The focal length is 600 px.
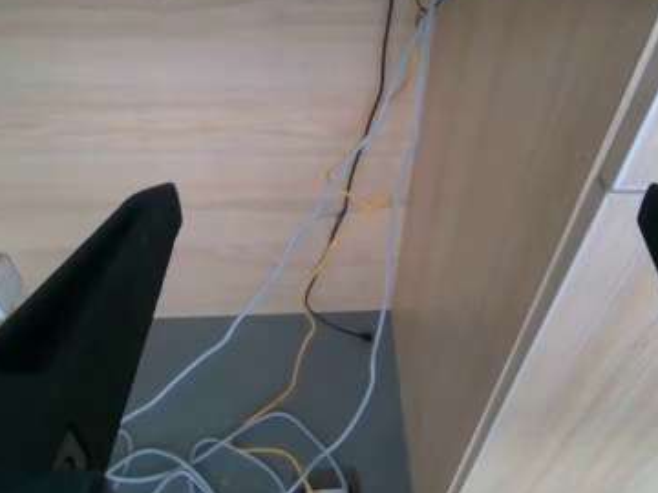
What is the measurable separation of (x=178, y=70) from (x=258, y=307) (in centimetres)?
53.8

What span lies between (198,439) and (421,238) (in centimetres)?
54.5

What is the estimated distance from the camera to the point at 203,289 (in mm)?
1182

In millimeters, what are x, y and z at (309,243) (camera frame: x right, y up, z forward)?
(-33, 2, 1087)

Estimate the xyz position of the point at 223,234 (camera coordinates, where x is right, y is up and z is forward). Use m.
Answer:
(-0.183, 0.018, 1.074)

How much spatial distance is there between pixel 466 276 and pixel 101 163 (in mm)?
608

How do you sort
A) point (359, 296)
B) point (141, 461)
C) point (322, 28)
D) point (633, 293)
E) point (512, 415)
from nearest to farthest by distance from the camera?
point (633, 293), point (512, 415), point (322, 28), point (141, 461), point (359, 296)

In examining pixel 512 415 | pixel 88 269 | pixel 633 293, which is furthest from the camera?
pixel 512 415

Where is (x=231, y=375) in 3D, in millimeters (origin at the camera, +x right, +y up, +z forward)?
(-181, -244, 1153)

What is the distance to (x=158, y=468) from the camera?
1064mm

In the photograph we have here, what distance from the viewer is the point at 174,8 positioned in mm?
768

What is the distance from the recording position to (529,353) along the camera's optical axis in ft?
1.592

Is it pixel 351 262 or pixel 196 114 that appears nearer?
pixel 196 114

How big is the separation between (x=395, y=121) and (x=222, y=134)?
26.1 cm

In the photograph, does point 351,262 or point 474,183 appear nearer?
point 474,183

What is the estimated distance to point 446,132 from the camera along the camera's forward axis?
0.728 meters

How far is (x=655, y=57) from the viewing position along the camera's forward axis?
12.17 inches

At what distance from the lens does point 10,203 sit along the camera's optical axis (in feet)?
3.341

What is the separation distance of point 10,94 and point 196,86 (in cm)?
25.9

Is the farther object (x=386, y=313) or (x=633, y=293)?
(x=386, y=313)

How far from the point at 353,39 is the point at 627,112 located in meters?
0.513

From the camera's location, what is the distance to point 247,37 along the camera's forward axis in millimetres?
795

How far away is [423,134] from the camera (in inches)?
33.76
